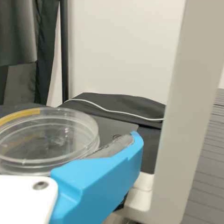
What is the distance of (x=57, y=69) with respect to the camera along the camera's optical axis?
933 mm

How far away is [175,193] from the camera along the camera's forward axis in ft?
0.424

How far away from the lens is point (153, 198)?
5.35 inches

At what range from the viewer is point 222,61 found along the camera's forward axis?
9.6 cm

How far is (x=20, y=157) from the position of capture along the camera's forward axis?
16.4 cm

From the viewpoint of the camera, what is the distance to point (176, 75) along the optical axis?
0.105m

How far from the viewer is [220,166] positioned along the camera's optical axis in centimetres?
23.4

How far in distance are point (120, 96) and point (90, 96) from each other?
130mm

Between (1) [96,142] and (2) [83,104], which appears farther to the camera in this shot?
(2) [83,104]

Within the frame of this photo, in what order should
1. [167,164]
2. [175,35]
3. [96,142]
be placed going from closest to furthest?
[167,164]
[96,142]
[175,35]

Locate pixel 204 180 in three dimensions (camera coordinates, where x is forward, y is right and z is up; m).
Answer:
(0.208, 0.090, -0.067)

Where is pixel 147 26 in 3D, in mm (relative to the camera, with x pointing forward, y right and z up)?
(736, 122, 295)

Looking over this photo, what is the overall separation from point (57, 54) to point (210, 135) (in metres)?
0.768

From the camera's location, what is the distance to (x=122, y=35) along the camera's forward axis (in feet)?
2.551

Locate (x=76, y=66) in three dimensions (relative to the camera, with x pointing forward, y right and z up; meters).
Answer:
(0.887, -0.149, 0.195)

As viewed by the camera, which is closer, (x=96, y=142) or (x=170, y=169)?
(x=170, y=169)

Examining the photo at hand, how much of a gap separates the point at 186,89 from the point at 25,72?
92.8 cm

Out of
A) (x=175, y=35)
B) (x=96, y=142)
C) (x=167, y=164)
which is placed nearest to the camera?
(x=167, y=164)

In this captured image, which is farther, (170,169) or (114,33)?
(114,33)

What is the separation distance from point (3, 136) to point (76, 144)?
0.064 metres

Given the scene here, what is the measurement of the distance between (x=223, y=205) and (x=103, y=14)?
0.747 metres

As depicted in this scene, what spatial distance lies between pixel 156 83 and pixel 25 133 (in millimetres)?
663

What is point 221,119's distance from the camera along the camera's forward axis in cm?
35.8
